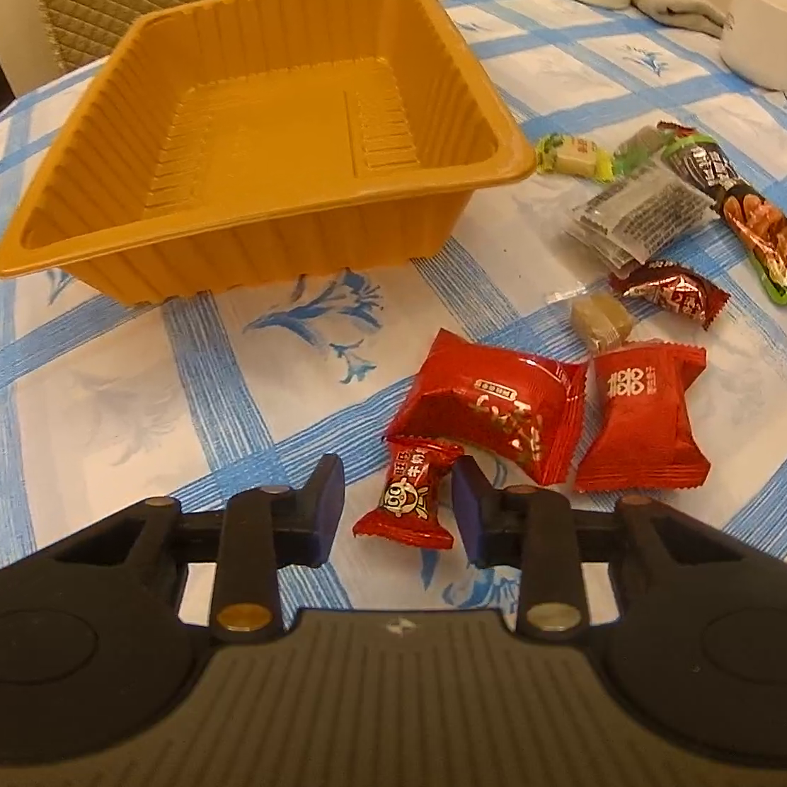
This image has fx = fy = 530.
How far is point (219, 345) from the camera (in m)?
0.215
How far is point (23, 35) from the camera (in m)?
0.854
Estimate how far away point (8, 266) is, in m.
0.161
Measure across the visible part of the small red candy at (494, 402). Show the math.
Physical span ≈ 5.8 cm
Endpoints: (415, 377), (580, 429)
Span in the image = √((580 − 415)² + (429 − 377)²) = 173 px
